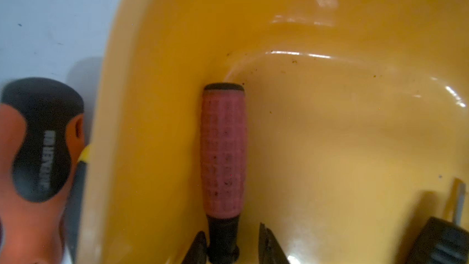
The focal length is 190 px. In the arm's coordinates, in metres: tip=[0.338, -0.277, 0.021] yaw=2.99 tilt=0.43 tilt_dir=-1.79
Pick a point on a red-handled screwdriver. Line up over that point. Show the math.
Red-handled screwdriver: at (223, 118)
Going straight down, the gripper lands at: (232, 237)
Gap right in the picture ≈ -0.005 m
Gap up in the picture ≈ 0.057 m
Picture right, in the arm's axes = (cos(yaw), sin(yaw)) = (cos(2.99), sin(2.99)) = (-0.989, 0.151)
Picture up, in the arm's axes = (-sin(yaw), cos(yaw)) = (-0.151, -0.989)
Move = gap right × picture right + gap up × picture up = -0.005 × (-0.989, 0.151) + 0.057 × (-0.151, -0.989) = (-0.004, -0.057) m
Target = tip + move = (0.338, -0.277) + (-0.004, -0.057) = (0.334, -0.334) m
Distance to move = √((-0.004)² + (-0.057)²) = 0.057 m
Already lined up (within 0.02 m)? 0.057 ≥ 0.02, so no
